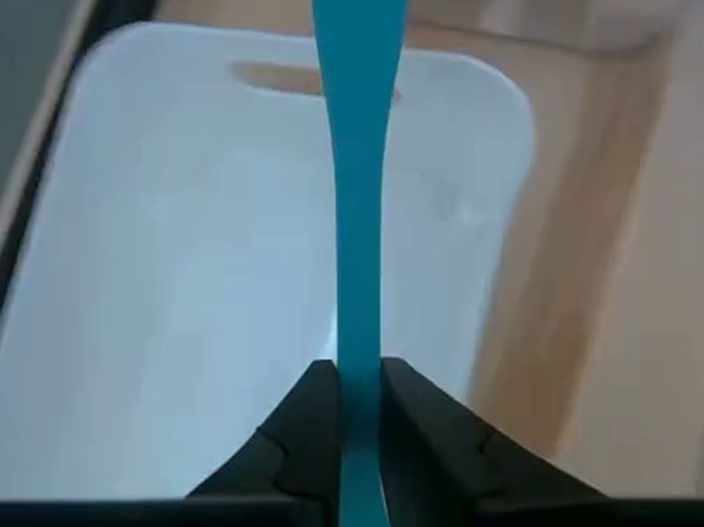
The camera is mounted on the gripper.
Of the two candidates, the blue spoon at x=352, y=180 and the tray at x=154, y=284, the one nearest the TCP is the blue spoon.
